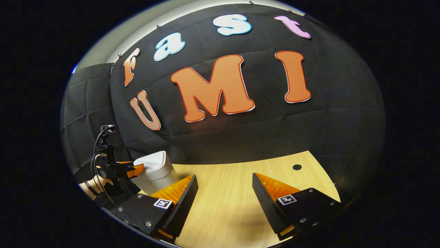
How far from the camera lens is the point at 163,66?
47.3 cm

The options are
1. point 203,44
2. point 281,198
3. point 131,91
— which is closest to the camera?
point 281,198

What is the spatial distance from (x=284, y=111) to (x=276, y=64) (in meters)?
0.262

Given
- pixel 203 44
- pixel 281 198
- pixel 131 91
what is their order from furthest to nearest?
pixel 131 91 > pixel 203 44 > pixel 281 198

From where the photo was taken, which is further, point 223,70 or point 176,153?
point 176,153

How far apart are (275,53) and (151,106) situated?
0.760 m

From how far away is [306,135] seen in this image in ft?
1.699

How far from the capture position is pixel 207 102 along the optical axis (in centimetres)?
53.0

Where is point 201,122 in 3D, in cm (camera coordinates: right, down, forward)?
(-10.1, -2.9, 58.6)

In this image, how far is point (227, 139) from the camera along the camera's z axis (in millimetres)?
610

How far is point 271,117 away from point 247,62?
1.039ft

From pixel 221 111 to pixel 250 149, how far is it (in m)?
0.301

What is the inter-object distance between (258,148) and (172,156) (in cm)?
59.7

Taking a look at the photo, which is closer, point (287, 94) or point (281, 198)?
point (281, 198)

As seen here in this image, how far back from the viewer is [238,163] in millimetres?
691

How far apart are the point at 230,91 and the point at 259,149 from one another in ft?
1.316

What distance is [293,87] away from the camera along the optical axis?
42.1 centimetres

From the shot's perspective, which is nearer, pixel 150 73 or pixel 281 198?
pixel 281 198

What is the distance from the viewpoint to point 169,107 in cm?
57.7

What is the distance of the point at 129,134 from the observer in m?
0.698

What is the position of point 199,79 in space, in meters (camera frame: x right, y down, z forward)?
(-0.099, -0.259, 0.481)

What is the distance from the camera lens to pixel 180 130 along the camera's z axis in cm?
62.6

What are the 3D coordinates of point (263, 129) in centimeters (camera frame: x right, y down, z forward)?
(22.2, 1.6, 54.8)
